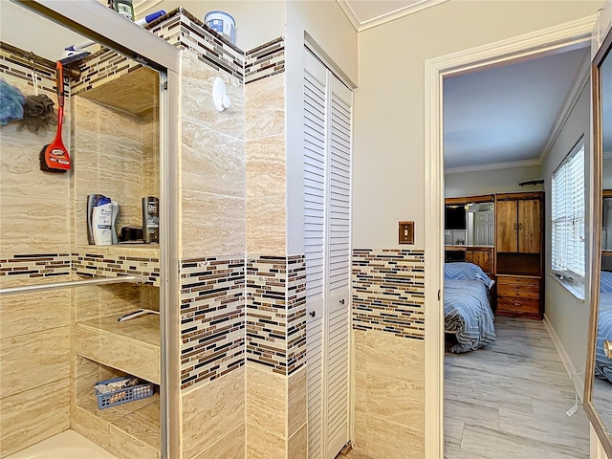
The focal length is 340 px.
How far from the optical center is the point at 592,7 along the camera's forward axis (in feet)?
4.54

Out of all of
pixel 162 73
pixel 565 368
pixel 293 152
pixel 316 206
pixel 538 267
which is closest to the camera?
pixel 162 73

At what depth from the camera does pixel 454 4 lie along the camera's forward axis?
162 centimetres

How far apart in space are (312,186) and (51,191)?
3.60 ft

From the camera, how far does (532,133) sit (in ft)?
13.4

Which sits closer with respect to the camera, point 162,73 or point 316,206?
point 162,73

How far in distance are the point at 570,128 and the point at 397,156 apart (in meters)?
2.50

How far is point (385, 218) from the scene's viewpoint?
69.9 inches

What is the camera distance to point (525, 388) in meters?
2.76

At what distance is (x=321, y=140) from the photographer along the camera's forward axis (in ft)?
5.22

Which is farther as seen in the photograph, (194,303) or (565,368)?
(565,368)

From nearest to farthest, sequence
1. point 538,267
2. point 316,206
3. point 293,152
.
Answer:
point 293,152
point 316,206
point 538,267

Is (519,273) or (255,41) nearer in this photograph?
(255,41)

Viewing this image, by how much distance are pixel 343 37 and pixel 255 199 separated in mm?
1011

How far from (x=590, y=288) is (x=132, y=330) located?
1875 mm

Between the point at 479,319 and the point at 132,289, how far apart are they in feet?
11.3

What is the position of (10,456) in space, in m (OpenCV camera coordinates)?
(-1.17, 0.90, 1.34)

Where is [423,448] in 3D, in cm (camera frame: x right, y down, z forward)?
(58, 109, 168)

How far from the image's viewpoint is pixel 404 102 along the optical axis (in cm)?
173

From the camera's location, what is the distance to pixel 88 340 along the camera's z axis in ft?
4.77

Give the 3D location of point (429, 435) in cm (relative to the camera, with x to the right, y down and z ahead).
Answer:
(61, 102, 167)

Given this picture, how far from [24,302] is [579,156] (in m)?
3.61

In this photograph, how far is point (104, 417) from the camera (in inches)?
55.2
